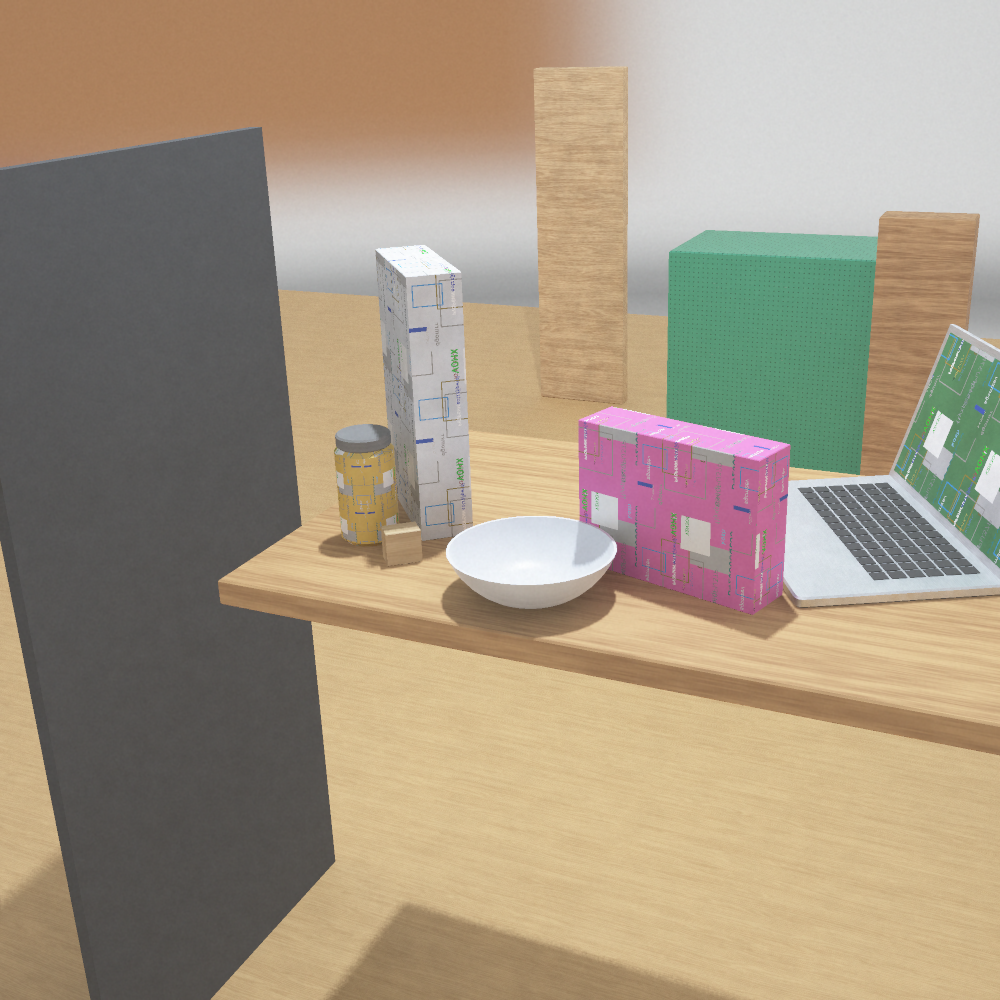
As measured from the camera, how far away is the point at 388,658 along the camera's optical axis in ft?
9.721

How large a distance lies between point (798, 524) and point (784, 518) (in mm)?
182

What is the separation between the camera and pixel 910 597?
1249 mm

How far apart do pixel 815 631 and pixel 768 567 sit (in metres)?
0.080

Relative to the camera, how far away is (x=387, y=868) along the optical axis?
223.7 cm

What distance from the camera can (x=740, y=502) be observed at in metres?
1.205

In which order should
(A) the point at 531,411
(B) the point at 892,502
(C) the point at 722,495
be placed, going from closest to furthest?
(C) the point at 722,495
(B) the point at 892,502
(A) the point at 531,411

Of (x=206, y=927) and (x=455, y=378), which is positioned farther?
(x=206, y=927)

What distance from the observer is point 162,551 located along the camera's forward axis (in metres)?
1.712

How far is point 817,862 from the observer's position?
7.255ft

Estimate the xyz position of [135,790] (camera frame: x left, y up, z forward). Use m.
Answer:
(0.502, -0.400, 1.723)

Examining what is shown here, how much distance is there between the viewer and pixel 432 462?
1406mm

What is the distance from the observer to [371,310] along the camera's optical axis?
6.423 meters

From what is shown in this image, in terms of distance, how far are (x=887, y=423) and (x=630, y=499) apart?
2.580m

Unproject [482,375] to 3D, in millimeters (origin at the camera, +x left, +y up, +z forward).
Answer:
(73, 519, 5215)

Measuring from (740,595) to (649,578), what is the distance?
0.110m

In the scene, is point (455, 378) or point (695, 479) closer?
point (695, 479)
